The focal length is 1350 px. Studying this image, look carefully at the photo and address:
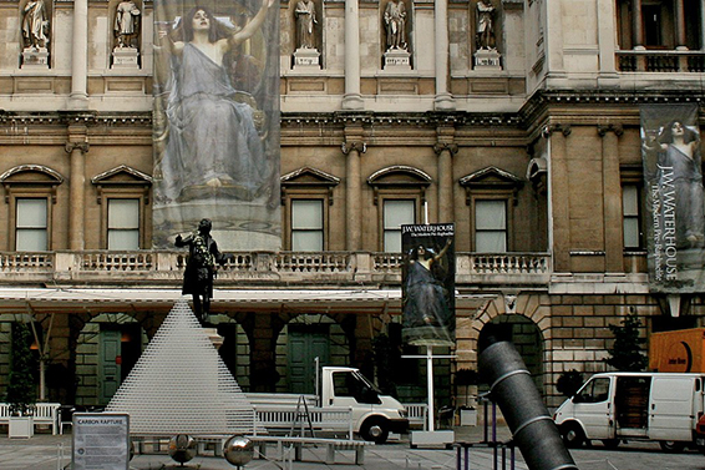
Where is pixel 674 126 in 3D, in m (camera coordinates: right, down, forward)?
(9.25, -3.15, 39.79)

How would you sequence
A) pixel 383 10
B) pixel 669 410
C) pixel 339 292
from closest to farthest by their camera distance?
1. pixel 669 410
2. pixel 339 292
3. pixel 383 10

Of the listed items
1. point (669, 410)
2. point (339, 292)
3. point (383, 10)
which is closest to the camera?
point (669, 410)

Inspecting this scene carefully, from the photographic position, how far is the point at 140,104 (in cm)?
4173

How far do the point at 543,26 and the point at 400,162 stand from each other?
6015mm

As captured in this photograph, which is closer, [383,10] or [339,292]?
[339,292]

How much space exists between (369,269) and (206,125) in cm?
665

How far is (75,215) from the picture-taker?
4090cm

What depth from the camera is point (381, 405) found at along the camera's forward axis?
104ft

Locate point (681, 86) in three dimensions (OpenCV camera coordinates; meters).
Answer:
(9.67, -4.39, 40.63)

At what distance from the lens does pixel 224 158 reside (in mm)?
40167

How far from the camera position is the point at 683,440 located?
99.1 ft

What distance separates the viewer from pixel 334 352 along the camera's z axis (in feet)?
133

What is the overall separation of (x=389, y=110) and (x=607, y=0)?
727cm

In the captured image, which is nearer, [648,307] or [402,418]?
[402,418]

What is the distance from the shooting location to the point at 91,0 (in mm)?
42109

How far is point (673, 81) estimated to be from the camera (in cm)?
4066

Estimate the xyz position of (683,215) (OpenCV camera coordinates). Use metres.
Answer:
(9.33, -0.59, 39.25)

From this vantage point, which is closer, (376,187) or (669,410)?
(669,410)

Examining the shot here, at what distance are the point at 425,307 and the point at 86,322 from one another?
42.4ft

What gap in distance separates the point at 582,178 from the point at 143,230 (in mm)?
13288

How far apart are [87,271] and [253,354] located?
219 inches

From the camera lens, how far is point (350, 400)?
31.5m
